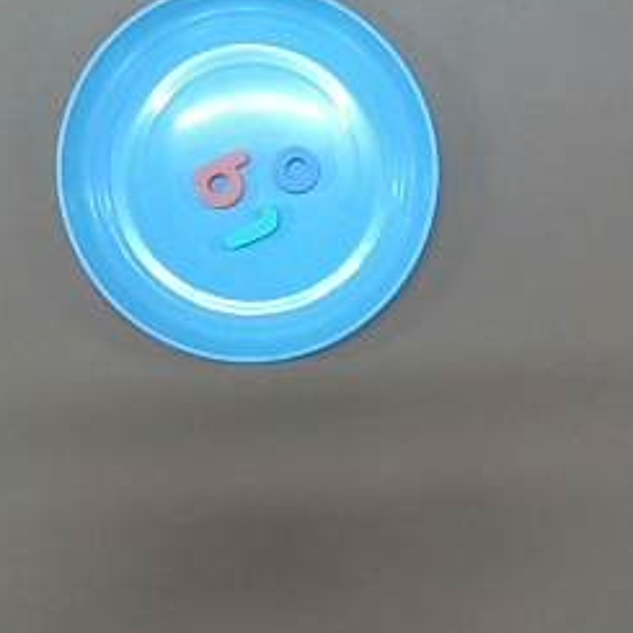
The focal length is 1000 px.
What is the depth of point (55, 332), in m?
0.551
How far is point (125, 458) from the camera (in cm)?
56.1
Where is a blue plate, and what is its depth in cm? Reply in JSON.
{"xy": [138, 236], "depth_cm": 53.7}
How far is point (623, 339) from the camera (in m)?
0.555
